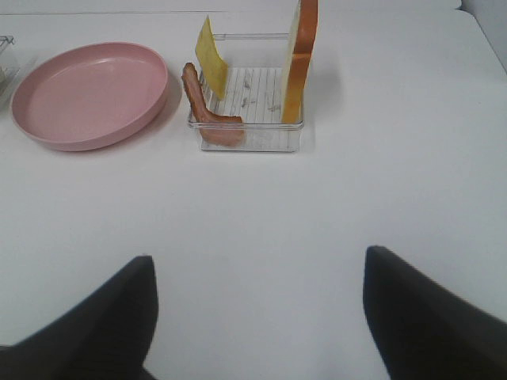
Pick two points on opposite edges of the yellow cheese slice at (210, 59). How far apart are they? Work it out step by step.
Real span ≈ 8.9 cm
Endpoints: (200, 31), (224, 94)
Span in the image = sqrt((224 - 200)^2 + (94 - 31)^2) = 67 px
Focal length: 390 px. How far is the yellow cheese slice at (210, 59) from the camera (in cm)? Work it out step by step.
Depth = focal length * real span / span in the image = 390 * 8.9 / 67 = 51.8 cm
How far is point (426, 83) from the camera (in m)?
0.54
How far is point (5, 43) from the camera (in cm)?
64.6
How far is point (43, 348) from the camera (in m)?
0.07
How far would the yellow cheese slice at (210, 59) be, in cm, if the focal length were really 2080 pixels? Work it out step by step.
Depth = focal length * real span / span in the image = 2080 * 8.9 / 67 = 276.3 cm
